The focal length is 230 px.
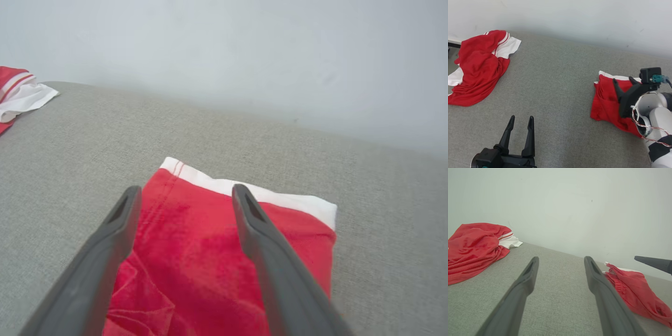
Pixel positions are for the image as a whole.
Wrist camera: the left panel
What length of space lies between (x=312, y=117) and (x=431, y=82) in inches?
6.37

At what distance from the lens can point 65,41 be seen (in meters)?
0.512

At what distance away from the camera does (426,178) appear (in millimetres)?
247

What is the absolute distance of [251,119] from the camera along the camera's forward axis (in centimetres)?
32.2

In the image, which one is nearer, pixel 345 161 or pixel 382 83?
pixel 345 161

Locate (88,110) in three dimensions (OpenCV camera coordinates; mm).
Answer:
(-217, -93, 341)

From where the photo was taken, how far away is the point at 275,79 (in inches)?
16.33

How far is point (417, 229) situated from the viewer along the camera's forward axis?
0.207 metres

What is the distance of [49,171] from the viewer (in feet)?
0.827

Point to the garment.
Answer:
(199, 252)

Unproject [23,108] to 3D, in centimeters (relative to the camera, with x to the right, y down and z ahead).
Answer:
(-33.5, -10.3, 34.0)

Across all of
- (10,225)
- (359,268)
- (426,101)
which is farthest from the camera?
(426,101)

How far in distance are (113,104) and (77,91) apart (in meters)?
0.105

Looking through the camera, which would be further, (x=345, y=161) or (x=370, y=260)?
(x=345, y=161)

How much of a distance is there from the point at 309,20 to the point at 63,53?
57.4cm

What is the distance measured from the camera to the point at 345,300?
168mm

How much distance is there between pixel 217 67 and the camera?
0.434 meters

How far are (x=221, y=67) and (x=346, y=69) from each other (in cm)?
20.0
